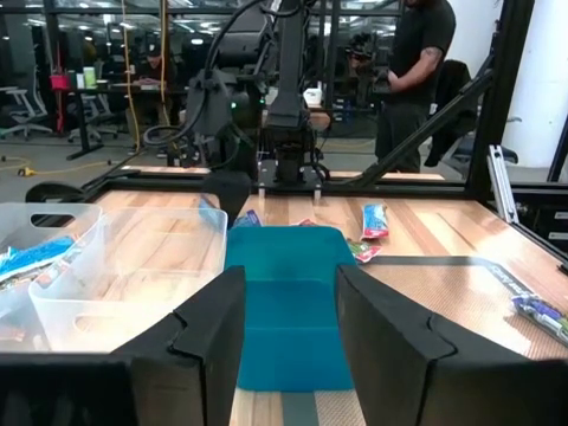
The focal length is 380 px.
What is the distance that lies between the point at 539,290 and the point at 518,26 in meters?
0.459

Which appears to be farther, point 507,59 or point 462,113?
point 462,113

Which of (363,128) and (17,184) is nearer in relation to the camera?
(17,184)

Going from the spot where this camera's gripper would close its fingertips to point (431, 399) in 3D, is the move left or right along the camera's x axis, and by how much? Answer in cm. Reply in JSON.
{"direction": "right", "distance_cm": 2.0}

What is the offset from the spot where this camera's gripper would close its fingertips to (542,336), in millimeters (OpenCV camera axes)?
(246, 99, 273)

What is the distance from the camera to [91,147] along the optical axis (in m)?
3.805

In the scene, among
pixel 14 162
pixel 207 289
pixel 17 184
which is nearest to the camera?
pixel 207 289

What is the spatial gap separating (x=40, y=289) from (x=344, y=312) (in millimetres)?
287

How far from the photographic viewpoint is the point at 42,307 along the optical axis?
0.271m

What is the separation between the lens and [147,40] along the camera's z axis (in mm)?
3468

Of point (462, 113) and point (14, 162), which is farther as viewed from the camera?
point (14, 162)

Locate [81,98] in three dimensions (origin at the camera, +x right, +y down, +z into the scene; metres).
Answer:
(-1.907, -1.073, 3.470)

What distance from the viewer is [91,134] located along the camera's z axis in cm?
400.8

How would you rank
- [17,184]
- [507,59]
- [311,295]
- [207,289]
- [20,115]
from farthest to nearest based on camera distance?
[20,115], [17,184], [507,59], [311,295], [207,289]

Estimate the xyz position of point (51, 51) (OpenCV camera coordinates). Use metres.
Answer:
(-2.220, -1.543, 3.500)

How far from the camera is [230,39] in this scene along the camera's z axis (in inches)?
20.07

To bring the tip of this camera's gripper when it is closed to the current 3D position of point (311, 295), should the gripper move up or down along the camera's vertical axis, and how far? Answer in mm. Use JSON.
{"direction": "down", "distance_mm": 72}

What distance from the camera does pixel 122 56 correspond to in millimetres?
3566

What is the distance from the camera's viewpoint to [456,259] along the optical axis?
20.67 inches

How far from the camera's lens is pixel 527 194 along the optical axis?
76.1 centimetres

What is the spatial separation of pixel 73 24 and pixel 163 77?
1097 mm

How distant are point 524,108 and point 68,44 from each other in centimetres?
417.3

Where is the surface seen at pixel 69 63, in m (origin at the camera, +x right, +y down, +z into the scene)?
(-2.089, -1.456, 3.580)

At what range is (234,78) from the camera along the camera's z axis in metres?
0.474

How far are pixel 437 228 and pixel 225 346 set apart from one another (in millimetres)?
605

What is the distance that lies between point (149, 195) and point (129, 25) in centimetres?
340.3

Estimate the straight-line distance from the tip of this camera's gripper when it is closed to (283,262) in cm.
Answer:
34.2
